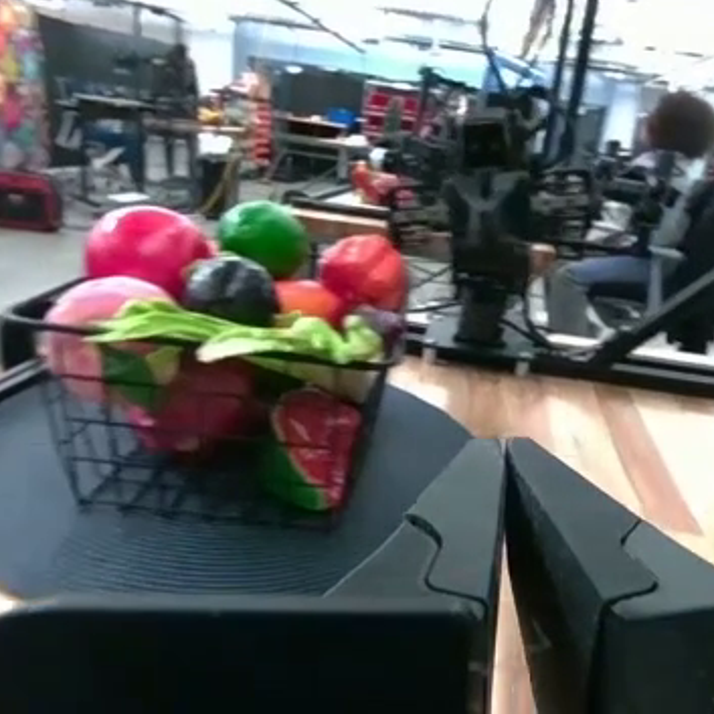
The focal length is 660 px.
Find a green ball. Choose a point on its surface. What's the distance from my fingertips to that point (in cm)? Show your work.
Where the fingertips would meet: at (514, 469), depth: about 11.0 cm
Green ball: at (257, 231), depth: about 50.4 cm
Ahead = object depth - fingertip depth = 50.4 - 11.0 = 39.4 cm
Right of the fingertips: about -16.0 cm
Down from the fingertips: about -11.4 cm
Total distance = sqrt(ahead^2 + right^2 + down^2) = sqrt(39.4^2 + (-16.0)^2 + (-11.4)^2) = 44.0 cm
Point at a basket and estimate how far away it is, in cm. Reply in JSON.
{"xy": [227, 439], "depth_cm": 44.0}
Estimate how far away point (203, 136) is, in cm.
532.1
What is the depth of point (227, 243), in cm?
50.3
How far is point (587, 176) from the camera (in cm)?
59.3
